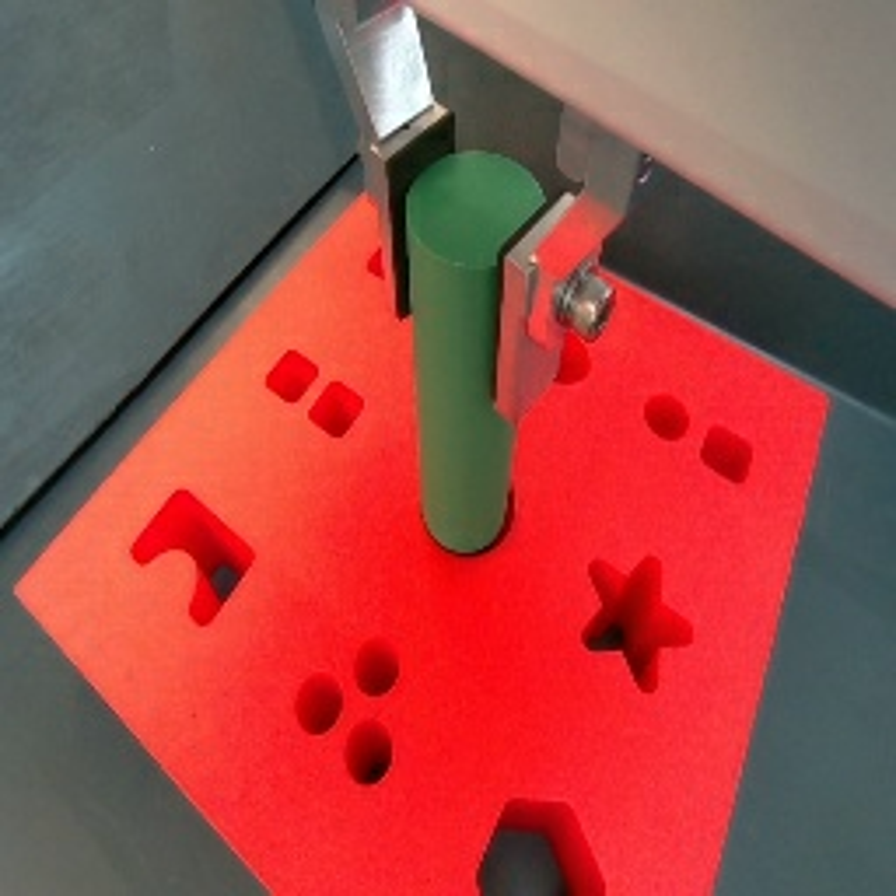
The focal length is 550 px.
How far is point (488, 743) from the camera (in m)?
0.17
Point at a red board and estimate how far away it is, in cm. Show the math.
Pixel: (260, 593)
Edges: (110, 482), (761, 685)
Size in pixels = √((761 − 110)² + (685 − 482)²) = 682 px
True size ≈ 23.9 cm
Distance = focal length × true size ÷ size in pixels = 550 × 23.9 ÷ 682 = 19.3 cm
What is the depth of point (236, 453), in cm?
21.6
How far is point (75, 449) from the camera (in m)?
0.27
